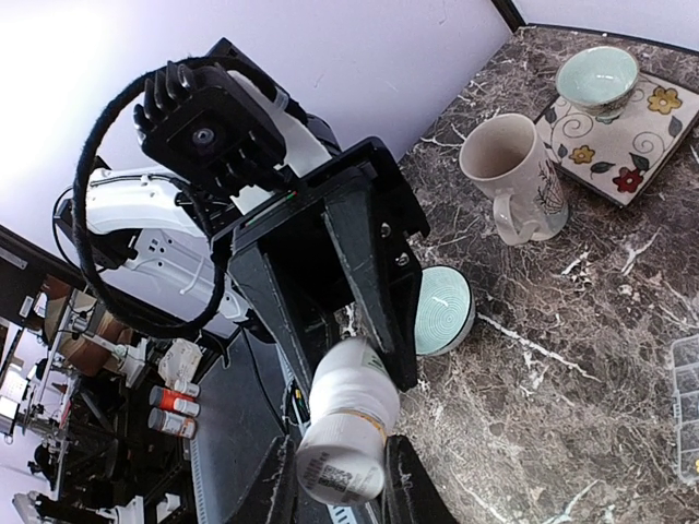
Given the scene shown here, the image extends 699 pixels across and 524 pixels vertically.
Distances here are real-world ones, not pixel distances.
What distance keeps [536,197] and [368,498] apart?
0.361 m

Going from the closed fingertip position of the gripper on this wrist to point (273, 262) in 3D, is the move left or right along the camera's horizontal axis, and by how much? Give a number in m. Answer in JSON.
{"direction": "left", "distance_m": 0.028}

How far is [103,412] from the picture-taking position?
294.1 cm

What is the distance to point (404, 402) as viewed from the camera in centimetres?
45.0

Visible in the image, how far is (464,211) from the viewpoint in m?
0.525

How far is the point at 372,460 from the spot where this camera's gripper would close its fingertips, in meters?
0.013

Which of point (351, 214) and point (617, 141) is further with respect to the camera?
point (617, 141)

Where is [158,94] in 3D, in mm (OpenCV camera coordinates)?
(-54, -51, 96)

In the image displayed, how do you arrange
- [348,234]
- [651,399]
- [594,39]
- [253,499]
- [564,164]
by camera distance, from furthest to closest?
1. [594,39]
2. [564,164]
3. [651,399]
4. [348,234]
5. [253,499]

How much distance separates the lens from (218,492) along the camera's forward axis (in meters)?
0.622

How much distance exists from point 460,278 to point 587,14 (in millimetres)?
555

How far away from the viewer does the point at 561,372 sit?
1.067 ft

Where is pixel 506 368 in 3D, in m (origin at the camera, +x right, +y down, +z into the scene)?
(0.185, 0.117, 0.375)

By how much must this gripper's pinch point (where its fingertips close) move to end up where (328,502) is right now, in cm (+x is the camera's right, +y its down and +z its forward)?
(-0.3, -0.5, -3.0)

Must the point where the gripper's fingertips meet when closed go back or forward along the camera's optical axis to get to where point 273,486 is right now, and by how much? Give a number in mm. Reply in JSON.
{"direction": "back", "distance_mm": 25}

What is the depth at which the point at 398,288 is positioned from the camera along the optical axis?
0.168 meters

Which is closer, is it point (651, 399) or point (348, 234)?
point (348, 234)

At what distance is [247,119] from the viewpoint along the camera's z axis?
4.45 inches

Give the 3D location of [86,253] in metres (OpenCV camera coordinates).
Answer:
(-0.102, -0.004, 0.129)

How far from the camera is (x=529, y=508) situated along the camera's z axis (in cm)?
27.8

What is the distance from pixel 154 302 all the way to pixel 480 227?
0.670 meters

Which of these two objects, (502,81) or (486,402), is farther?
(502,81)

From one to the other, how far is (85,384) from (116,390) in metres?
0.376

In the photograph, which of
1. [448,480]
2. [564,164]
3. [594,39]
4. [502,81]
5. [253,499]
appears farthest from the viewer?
[502,81]

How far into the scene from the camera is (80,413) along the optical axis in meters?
2.763

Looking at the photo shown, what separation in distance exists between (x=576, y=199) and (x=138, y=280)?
79.5cm

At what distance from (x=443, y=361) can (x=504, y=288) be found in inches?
4.55
